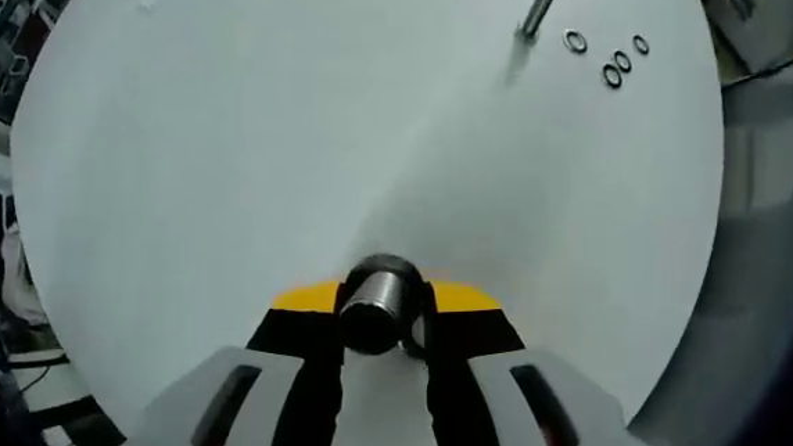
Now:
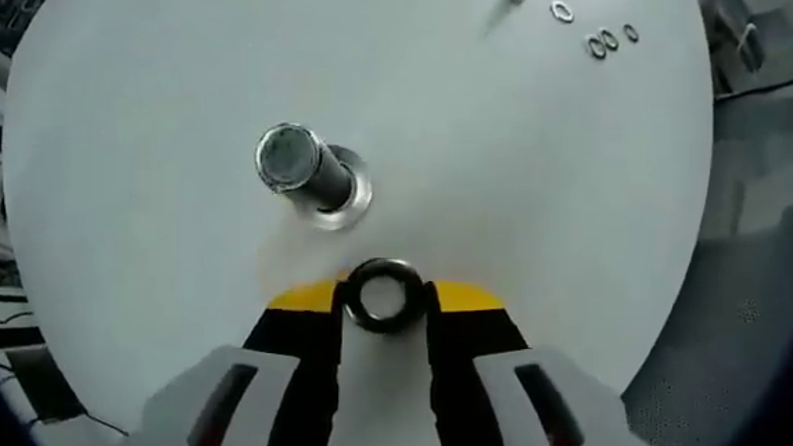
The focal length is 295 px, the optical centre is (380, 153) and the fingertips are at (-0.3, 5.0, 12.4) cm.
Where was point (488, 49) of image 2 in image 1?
[510, 100]
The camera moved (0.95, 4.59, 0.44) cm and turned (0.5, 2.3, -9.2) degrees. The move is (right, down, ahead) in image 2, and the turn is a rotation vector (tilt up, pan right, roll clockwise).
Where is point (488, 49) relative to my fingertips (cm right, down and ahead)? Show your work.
Same point in image 1: (510, 100)
Lens distortion: too large to triangulate
Depth by eye ≈ 15.6 cm
Right of the camera ≈ 6.3 cm
Down from the camera ≈ -6.1 cm
From the fingertips = (right, down, depth) - fingertips = (6.3, -6.1, 15.6) - (-0.3, 5.0, 12.4) = (6.6, -11.1, 3.2) cm
If I closed now, would that point be between the fingertips? no
